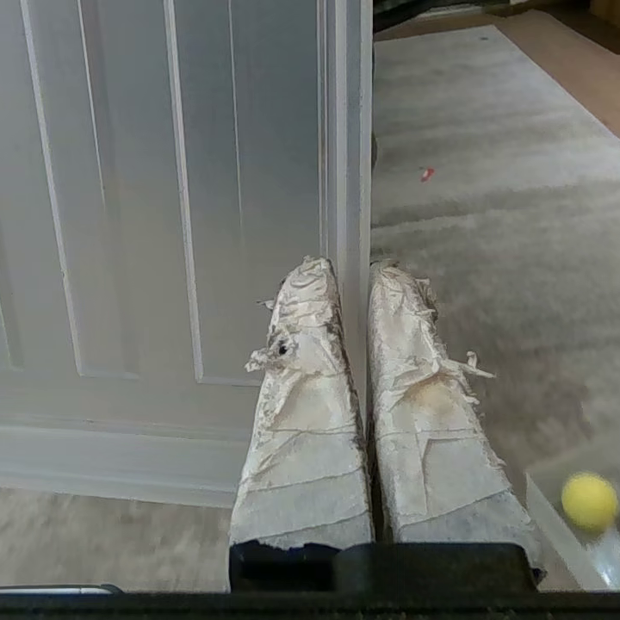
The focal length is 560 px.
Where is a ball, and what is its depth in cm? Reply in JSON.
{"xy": [589, 503], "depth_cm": 68.0}
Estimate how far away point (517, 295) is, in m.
1.04
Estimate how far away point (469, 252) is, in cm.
114.5
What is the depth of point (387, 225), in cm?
124.8
